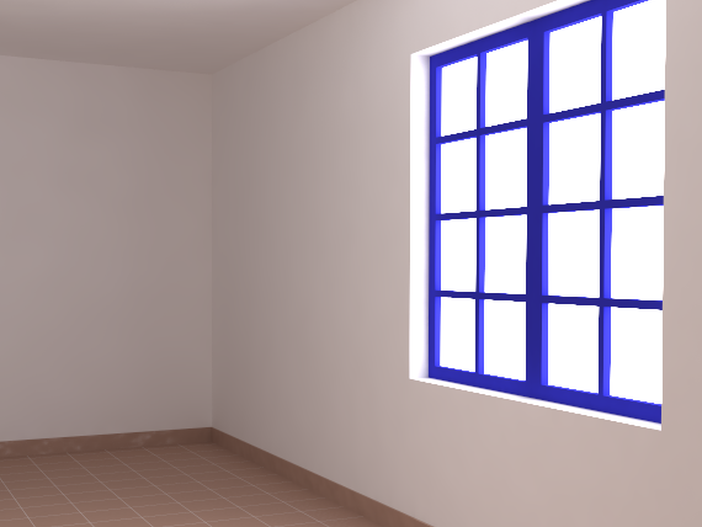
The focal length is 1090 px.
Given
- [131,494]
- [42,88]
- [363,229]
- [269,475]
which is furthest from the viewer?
[42,88]

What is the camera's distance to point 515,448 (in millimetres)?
4024

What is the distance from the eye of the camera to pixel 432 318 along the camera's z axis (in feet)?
15.9

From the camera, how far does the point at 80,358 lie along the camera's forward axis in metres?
7.23

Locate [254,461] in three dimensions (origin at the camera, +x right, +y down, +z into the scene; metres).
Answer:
(-0.59, 1.21, 6.73)

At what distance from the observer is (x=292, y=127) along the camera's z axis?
20.2ft

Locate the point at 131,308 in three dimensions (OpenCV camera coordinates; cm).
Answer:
(-144, 30, 736)

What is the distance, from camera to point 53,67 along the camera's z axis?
7170mm

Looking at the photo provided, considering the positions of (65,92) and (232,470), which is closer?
(232,470)

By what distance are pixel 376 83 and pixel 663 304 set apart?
2294 mm

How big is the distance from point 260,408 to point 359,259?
1701mm

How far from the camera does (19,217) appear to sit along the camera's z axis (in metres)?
7.08

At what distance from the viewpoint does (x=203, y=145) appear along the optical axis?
7.55 m

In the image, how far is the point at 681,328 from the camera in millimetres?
3179

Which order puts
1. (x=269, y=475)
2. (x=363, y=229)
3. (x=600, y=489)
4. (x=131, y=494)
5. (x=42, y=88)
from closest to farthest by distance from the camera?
1. (x=600, y=489)
2. (x=363, y=229)
3. (x=131, y=494)
4. (x=269, y=475)
5. (x=42, y=88)

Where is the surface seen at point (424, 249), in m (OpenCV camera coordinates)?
(0.33, -0.06, 4.86)

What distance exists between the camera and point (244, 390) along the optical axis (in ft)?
22.8

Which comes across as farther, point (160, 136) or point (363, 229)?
point (160, 136)

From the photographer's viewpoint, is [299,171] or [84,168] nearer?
[299,171]

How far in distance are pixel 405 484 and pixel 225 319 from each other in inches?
107

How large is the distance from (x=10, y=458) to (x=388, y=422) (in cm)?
304

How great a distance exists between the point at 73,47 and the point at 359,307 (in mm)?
2648

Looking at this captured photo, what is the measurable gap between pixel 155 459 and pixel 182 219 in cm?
163
